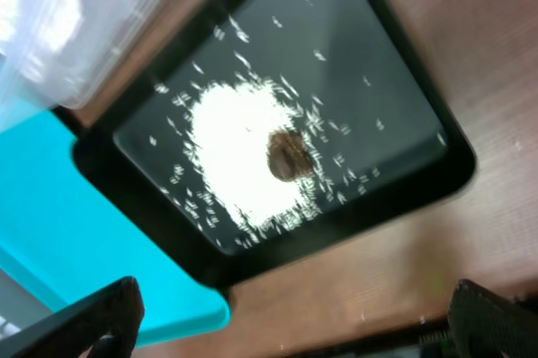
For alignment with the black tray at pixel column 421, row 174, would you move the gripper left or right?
right
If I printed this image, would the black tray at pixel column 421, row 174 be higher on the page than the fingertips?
yes
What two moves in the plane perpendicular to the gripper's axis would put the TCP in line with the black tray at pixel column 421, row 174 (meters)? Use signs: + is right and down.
(0.096, 0.029)
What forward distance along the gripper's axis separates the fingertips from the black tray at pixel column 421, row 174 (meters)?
0.154
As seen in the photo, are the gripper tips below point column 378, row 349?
no
